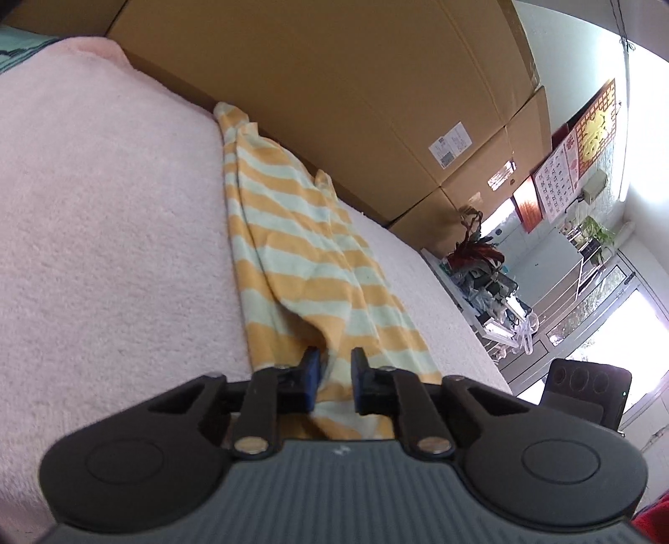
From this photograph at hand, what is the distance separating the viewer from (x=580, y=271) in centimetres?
118.1

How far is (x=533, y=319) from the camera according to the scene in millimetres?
1020

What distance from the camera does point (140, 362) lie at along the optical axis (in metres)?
0.10

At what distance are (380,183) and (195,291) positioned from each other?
50.8cm

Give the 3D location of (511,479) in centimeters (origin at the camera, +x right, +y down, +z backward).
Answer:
(3.2, 3.8, -4.4)

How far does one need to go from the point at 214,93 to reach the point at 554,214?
3.896 ft

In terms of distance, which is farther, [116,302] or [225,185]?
[225,185]

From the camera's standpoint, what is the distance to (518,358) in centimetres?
204.4

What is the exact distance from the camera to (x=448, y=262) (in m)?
0.83

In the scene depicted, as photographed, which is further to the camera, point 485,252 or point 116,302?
point 485,252

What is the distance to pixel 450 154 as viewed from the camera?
587 millimetres

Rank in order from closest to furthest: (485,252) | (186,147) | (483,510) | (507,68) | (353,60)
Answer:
(483,510) < (186,147) < (353,60) < (507,68) < (485,252)

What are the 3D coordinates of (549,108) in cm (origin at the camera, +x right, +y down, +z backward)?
(57.5, -47.6, -63.4)

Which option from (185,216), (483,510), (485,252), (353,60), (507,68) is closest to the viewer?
(483,510)

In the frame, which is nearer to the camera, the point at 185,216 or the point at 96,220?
the point at 96,220

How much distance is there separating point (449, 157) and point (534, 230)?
0.76 meters

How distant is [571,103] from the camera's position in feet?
2.12

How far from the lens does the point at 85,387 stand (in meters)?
0.08

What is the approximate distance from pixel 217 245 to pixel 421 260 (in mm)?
568

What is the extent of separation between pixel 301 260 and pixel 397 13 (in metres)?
0.41

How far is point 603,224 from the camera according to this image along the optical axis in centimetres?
119.6

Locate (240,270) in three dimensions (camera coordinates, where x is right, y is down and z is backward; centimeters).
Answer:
(-6.3, -0.5, -18.4)
